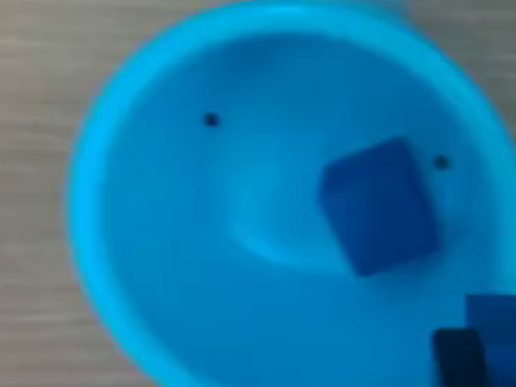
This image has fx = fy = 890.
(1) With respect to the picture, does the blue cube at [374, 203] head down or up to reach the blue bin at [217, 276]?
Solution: down
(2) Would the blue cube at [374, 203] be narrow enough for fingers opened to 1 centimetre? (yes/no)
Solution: No.
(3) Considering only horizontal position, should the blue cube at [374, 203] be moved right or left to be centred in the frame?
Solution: left
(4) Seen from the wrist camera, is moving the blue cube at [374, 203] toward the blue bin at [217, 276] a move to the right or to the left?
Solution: left
